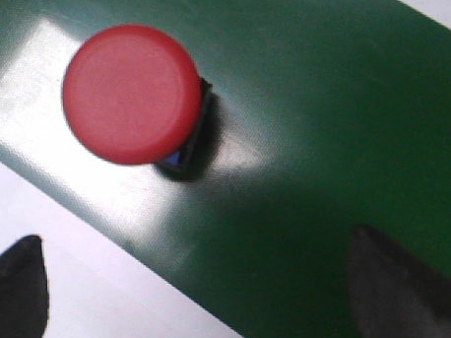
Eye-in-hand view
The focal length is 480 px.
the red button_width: 3.5cm
